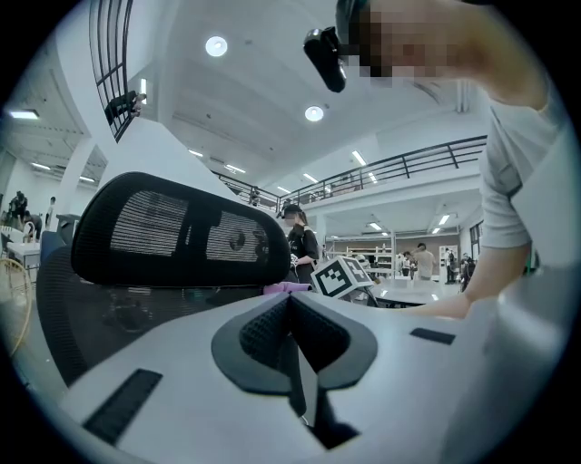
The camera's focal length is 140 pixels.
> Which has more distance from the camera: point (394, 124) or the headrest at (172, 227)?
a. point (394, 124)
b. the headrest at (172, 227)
a
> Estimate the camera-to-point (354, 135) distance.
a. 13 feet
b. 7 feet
a
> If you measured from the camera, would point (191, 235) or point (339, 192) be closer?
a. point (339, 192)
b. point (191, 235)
b
